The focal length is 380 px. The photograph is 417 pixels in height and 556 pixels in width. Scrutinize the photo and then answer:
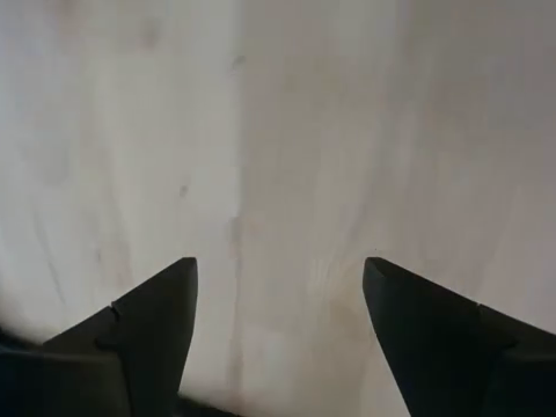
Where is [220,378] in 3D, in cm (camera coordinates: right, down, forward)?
(-5.1, 14.9, 32.4)

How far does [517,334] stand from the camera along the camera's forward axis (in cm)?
6.5

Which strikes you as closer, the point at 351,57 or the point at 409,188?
the point at 351,57

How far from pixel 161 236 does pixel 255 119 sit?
117 mm

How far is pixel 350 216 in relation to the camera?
8.45 inches

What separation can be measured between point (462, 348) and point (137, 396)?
2.25 inches

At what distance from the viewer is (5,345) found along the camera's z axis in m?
0.395

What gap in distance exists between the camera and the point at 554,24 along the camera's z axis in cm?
15.1

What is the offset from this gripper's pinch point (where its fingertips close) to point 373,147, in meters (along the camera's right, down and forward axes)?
(0.046, -0.051, 0.083)

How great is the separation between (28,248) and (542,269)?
1.241ft

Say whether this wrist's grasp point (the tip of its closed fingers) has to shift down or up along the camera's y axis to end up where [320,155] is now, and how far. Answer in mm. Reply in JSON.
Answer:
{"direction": "up", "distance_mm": 48}

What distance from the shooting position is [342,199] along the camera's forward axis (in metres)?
0.211

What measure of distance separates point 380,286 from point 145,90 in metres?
0.179

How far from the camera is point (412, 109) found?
0.588 ft

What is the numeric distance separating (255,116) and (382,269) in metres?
0.129

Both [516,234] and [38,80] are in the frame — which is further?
[38,80]

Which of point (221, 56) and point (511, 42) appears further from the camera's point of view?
point (221, 56)

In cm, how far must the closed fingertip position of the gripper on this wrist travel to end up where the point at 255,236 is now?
13.2

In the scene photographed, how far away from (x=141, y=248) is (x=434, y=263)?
0.655ft

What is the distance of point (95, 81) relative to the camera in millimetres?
220

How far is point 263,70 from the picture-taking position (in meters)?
0.189

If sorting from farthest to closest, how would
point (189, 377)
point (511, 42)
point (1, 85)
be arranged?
point (189, 377), point (1, 85), point (511, 42)

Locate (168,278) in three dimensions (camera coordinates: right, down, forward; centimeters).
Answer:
(-2.6, 1.7, 8.8)

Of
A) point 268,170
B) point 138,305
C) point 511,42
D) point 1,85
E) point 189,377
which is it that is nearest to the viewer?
point 138,305

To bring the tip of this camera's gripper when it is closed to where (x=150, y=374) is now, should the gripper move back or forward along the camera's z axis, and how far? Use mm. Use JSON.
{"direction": "back", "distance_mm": 41}

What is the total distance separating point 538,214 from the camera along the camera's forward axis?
0.186 metres

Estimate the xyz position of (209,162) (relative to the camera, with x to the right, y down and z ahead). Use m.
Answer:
(-0.042, -0.028, 0.224)
